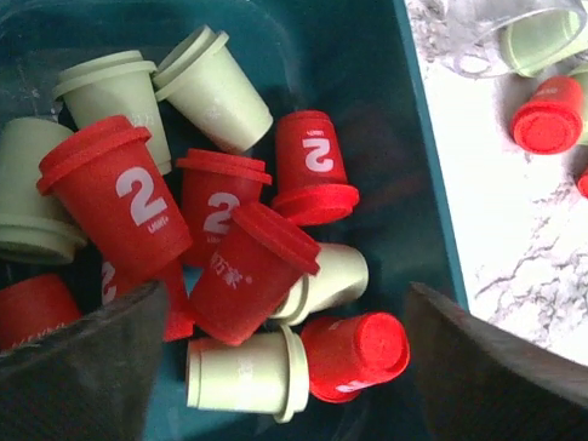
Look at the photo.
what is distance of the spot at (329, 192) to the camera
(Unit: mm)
185 mm
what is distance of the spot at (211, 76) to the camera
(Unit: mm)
171 mm
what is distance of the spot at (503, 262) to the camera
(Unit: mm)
275 mm
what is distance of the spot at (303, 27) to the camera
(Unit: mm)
210 mm
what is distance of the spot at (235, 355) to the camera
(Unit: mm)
169 mm
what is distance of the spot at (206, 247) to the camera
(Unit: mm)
168 mm
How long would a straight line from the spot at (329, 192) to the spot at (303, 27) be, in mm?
79 mm
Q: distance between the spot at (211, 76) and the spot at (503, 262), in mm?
198 mm
